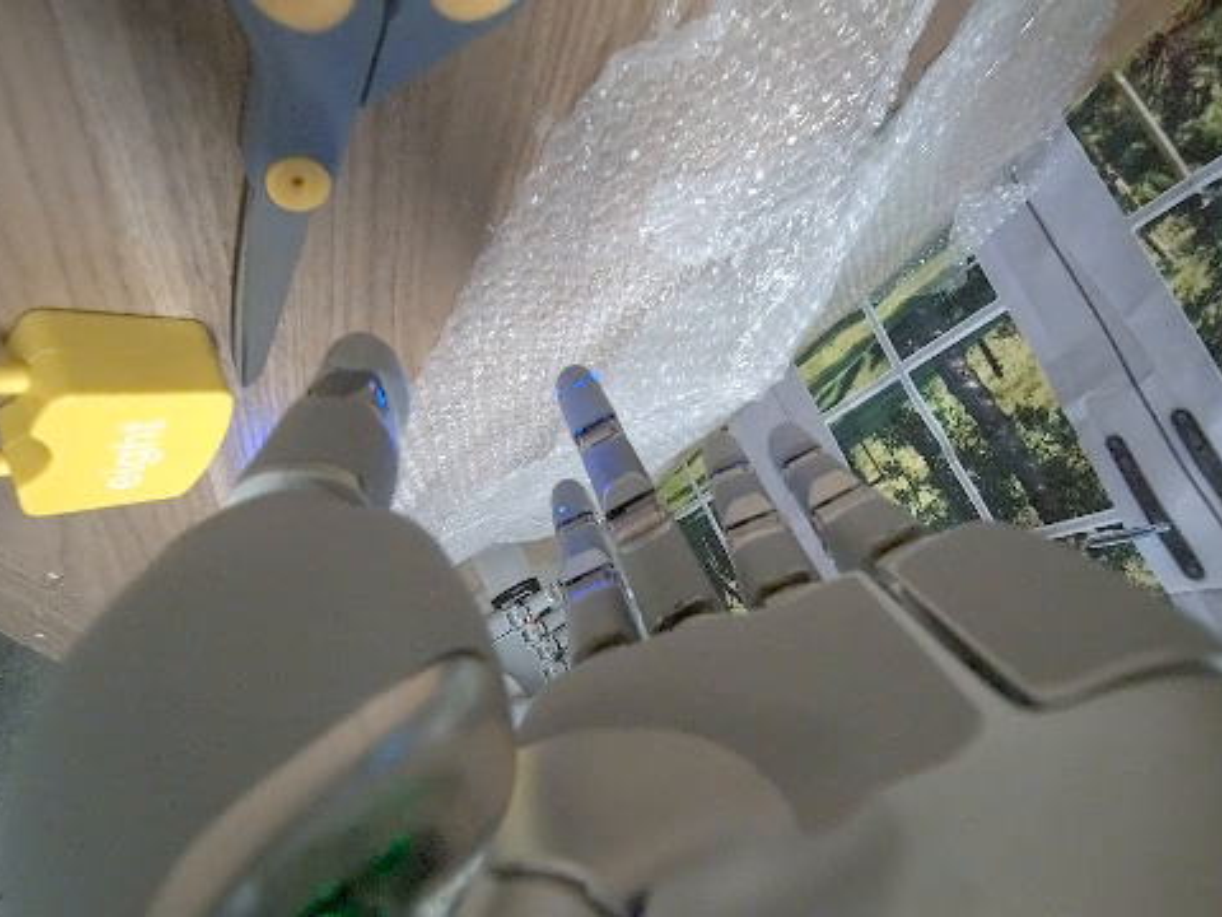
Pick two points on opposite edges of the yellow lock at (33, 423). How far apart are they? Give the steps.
Real span ≈ 6.1 cm
Edge pixels: (33, 312), (33, 513)
Apparent span = 513 - 312 = 201 px
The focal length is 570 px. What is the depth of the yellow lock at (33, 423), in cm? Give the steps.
Depth = focal length × real span / apparent span = 570 × 6.1 / 201 = 17.3 cm
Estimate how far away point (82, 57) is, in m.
0.12
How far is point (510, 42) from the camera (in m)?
0.17
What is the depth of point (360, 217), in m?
0.19
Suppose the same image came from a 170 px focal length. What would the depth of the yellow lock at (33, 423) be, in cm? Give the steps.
Depth = focal length × real span / apparent span = 170 × 6.1 / 201 = 5.2 cm
